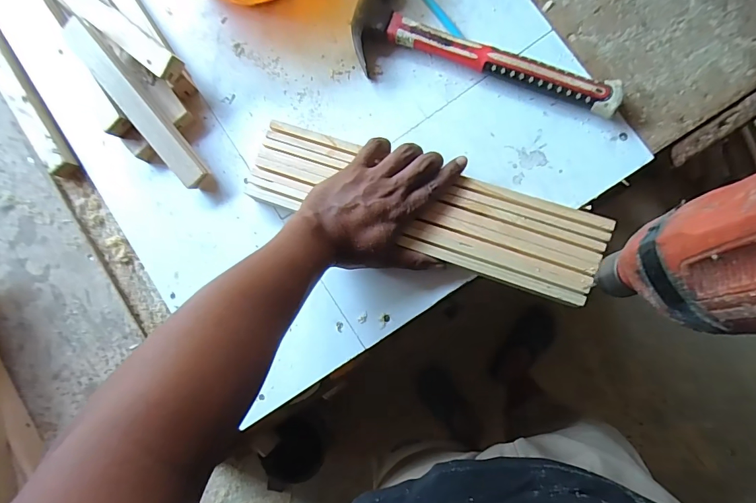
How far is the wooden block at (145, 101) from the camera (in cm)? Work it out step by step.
Opposite edges: (74, 16), (208, 176)
Real size ≈ 21.4 cm
Size in the image = √((208 - 74)² + (176 - 16)²) = 209 px
Focal length ≈ 410 px
Distance from the camera = focal length × real size / size in the image = 410 × 21.4 / 209 = 42.0 cm
